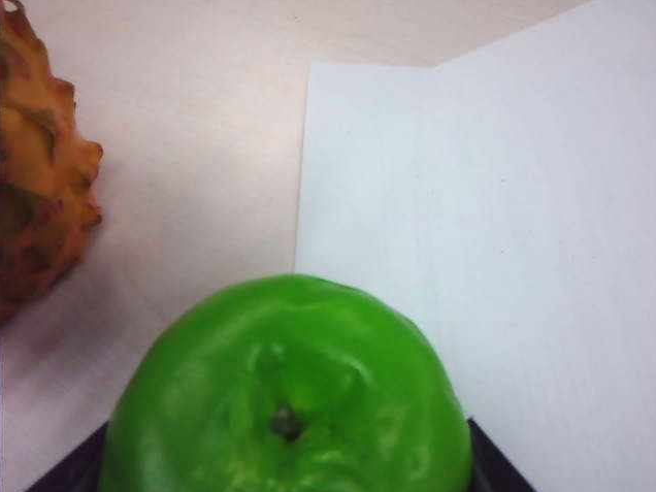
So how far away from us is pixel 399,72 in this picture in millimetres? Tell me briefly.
254 millimeters.
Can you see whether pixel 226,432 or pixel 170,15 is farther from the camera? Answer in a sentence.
Pixel 170,15 is farther.
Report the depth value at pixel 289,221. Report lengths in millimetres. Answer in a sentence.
I'd estimate 201 millimeters.
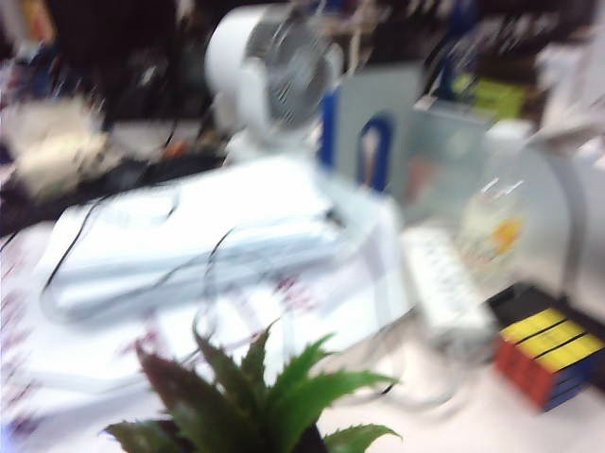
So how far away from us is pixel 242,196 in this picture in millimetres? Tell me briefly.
575 millimeters.
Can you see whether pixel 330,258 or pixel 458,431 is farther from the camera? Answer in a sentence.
Pixel 330,258 is farther.
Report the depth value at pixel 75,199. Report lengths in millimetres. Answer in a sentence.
I'd estimate 667 millimeters.
